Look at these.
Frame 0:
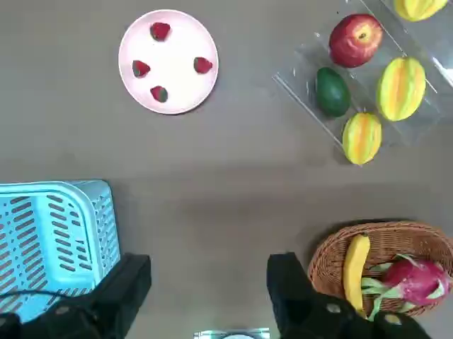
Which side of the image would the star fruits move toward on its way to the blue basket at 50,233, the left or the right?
left

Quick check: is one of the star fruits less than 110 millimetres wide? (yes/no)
yes

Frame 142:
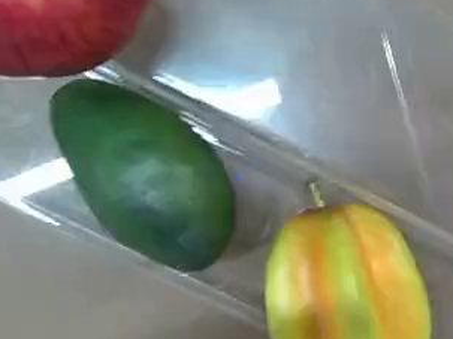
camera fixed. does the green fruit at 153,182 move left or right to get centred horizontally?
right

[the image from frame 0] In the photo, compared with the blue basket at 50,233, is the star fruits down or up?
up

